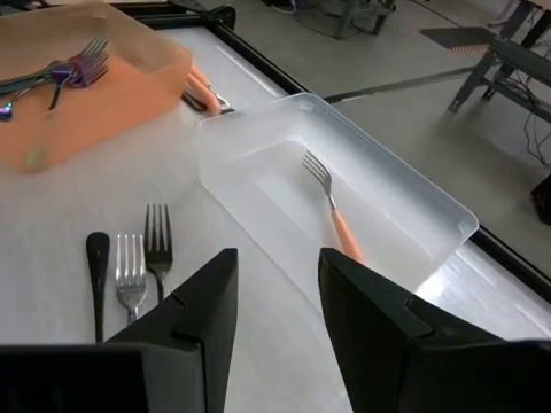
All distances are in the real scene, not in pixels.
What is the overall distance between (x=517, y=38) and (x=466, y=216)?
303.7 cm

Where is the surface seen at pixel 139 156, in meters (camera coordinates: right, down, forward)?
(-0.154, -0.056, 0.414)

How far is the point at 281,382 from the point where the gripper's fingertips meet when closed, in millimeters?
214

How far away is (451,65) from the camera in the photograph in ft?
11.714

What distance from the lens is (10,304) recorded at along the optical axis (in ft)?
0.876

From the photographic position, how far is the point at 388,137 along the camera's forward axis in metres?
2.396

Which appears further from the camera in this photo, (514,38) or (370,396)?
(514,38)

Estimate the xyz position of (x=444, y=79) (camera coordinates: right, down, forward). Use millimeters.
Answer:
(1451, -1093, 3301)

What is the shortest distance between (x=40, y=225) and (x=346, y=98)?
250.0 cm

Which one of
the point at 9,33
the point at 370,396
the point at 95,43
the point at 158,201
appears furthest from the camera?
the point at 95,43

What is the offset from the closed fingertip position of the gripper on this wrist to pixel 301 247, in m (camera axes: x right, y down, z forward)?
(0.022, 0.024, 0.278)

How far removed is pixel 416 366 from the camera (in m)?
0.059

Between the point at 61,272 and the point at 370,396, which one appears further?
the point at 61,272

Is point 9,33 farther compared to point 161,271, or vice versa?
point 9,33

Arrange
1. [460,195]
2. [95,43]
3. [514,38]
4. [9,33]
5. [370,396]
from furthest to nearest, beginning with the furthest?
[514,38] > [460,195] > [95,43] > [9,33] > [370,396]

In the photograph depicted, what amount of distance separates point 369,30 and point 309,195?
373.5 cm

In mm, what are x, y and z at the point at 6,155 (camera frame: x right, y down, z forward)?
(-256, -49, 338)

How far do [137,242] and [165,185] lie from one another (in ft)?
0.271

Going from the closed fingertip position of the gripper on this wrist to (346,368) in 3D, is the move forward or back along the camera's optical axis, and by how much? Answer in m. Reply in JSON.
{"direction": "back", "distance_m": 0.023}

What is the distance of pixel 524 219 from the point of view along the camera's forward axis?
2.160 meters

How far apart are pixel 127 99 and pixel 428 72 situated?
135.08 inches

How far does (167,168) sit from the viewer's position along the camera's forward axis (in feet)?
1.353

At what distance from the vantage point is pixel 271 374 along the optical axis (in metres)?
0.291

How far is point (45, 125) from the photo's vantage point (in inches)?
12.92

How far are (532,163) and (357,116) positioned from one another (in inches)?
49.49

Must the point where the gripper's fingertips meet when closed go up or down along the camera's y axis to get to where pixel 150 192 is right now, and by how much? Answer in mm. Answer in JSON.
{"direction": "up", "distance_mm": 33}

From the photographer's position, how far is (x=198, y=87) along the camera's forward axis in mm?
519
